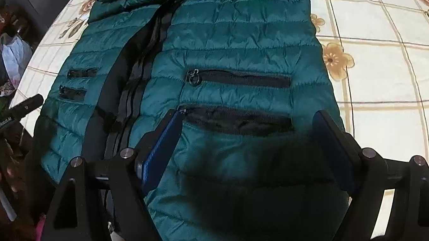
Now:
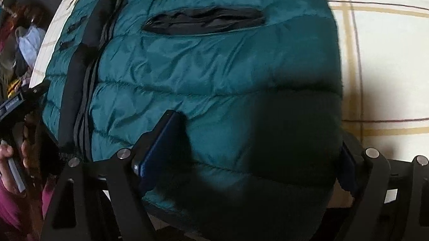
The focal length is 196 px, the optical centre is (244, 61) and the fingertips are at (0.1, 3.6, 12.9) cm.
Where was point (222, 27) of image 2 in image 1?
[259, 130]
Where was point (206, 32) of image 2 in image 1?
[246, 134]
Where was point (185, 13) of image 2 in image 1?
[224, 112]
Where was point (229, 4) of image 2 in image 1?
[264, 110]
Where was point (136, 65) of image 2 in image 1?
[177, 151]
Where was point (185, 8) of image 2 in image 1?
[222, 105]
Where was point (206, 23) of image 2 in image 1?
[244, 123]
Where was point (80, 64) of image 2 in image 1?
[99, 131]
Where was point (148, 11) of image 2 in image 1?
[179, 96]
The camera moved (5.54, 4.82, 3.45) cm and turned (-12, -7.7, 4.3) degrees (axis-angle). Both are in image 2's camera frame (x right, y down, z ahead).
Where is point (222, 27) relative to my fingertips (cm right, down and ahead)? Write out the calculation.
Match in image 1: (259, 130)
Lens distortion: small
Corrected for the turn = (259, 130) rotated by (12, 7.7, -4.3) degrees = (288, 85)
Disparity in x = 288 − 222 = 66 px
Pixels from centre = 288 − 244 = 44 px
Depth = (focal length × move right − pixels from centre × move ahead) / disparity = (196 × 5.54 − 44 × 3.45) / 66 = (1085.84 − 151.8) / 66 = 934.04 / 66 = 14.2 cm
Right of the camera = (x − centre x) × depth / focal length = (222 − 244) × 14.2 / 196 = -1.6 cm
Down from the camera = (y − centre y) × depth / focal length = (27 − 61) × 14.2 / 196 = -2.5 cm
From the fingertips = (right, down, depth) − fingertips = (-1.6, -2.5, 14.2) − (0.1, 3.6, 12.9) = (-1.7, -6.1, 1.3) cm
If I closed now, would that point be between the fingertips? no
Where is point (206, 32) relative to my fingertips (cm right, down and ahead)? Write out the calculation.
Match in image 1: (246, 134)
Lens distortion: small
Corrected for the turn = (246, 134) rotated by (12, 7.7, -4.3) degrees = (276, 89)
Disparity in x = 276 − 206 = 70 px
Pixels from centre = 276 − 244 = 32 px
Depth = (focal length × move right − pixels from centre × move ahead) / disparity = (196 × 5.54 − 32 × 3.45) / 70 = (1085.84 − 110.4) / 70 = 975.44 / 70 = 13.9 cm
Right of the camera = (x − centre x) × depth / focal length = (206 − 244) × 13.9 / 196 = -2.7 cm
Down from the camera = (y − centre y) × depth / focal length = (32 − 61) × 13.9 / 196 = -2.1 cm
From the fingertips = (right, down, depth) − fingertips = (-2.7, -2.1, 13.9) − (0.1, 3.6, 12.9) = (-2.8, -5.7, 1.0) cm
If I closed now, would that point be between the fingertips? no
